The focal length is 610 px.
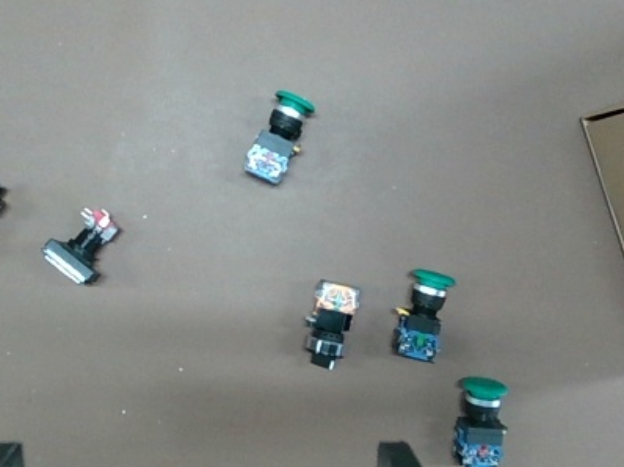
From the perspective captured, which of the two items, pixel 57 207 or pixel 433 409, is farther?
pixel 433 409

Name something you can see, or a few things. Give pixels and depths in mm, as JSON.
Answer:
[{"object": "green push buttons", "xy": [482, 427], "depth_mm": 555}]

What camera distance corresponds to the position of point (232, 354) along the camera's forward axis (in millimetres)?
556

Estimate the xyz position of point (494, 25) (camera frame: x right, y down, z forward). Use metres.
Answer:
(0.165, -0.190, 0.576)

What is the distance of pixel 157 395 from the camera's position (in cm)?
55.0

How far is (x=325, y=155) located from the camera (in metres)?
0.563

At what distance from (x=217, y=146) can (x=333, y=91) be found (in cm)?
11.7

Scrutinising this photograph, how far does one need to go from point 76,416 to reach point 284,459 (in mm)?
199

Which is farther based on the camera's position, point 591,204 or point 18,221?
point 591,204

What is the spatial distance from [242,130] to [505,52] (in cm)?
25.1

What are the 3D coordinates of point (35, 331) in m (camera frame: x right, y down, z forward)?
(-0.258, 0.091, 0.538)

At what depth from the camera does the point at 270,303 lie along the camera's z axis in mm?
559

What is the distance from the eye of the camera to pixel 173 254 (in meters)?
0.550

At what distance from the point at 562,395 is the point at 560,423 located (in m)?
0.026

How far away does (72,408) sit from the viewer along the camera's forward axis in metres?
0.542

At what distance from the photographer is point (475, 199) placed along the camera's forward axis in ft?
1.891

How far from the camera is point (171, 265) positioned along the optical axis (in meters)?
0.550
